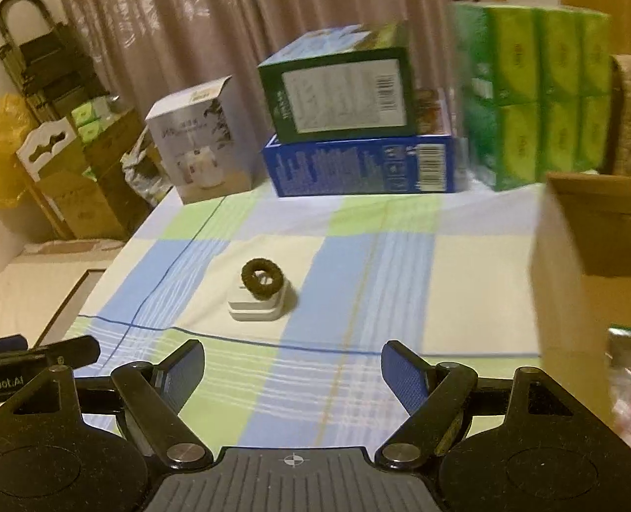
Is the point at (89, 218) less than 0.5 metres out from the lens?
no

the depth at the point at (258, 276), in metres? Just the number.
0.407

